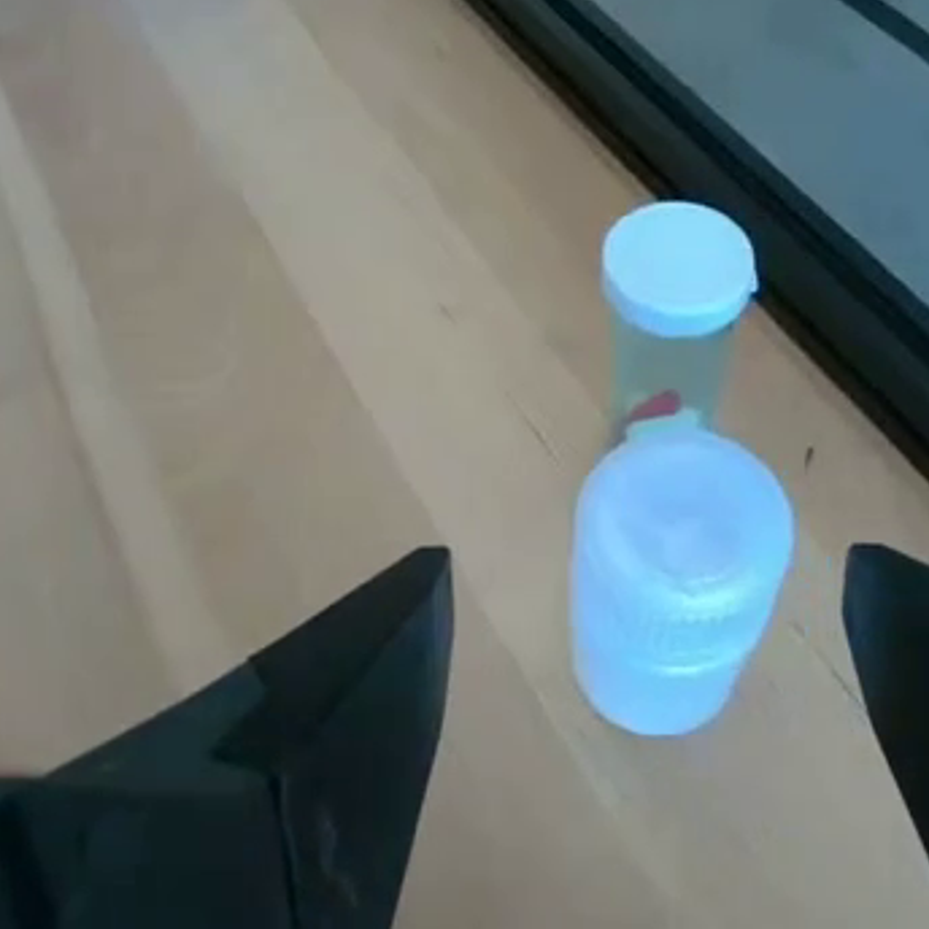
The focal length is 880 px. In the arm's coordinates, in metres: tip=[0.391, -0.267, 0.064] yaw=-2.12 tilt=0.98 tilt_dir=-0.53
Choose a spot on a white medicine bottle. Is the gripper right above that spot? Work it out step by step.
White medicine bottle: pixel (681, 614)
Where the gripper would land: (661, 664)
Offset right in the image ≈ 0.003 m
Offset up in the image ≈ 0.003 m
Image right, in the arm's axes = (cos(yaw), sin(yaw)) = (cos(-2.12), sin(-2.12)) = (-0.522, -0.853)
Image up, in the arm's axes = (-sin(yaw), cos(yaw)) = (0.853, -0.522)
Move = offset right × image right + offset up × image up = 0.003 × (-0.522, -0.853) + 0.003 × (0.853, -0.522) = (0.001, -0.004) m
Target = tip + move = (0.391, -0.267) + (0.001, -0.004) = (0.392, -0.271) m
Distance to move = √(0.001² + (-0.004)²) = 0.004 m
Lined up (within 0.02 m)? 0.004 < 0.02, so yes
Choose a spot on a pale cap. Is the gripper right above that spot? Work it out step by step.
Pale cap: pixel (676, 322)
Where the gripper would land: (661, 664)
Offset right in the image ≈ 0.004 m
Offset up in the image ≈ 0.054 m
Image right, in the arm's axes = (cos(yaw), sin(yaw)) = (cos(-2.12), sin(-2.12)) = (-0.522, -0.853)
Image up, in the arm's axes = (-sin(yaw), cos(yaw)) = (0.853, -0.522)
Move = offset right × image right + offset up × image up = 0.004 × (-0.522, -0.853) + 0.054 × (0.853, -0.522) = (0.044, -0.032) m
Target = tip + move = (0.391, -0.267) + (0.044, -0.032) = (0.435, -0.299) m
Distance to move = √(0.044² + (-0.032)²) = 0.054 m
Lined up (within 0.02 m)? 0.054 ≥ 0.02, so no
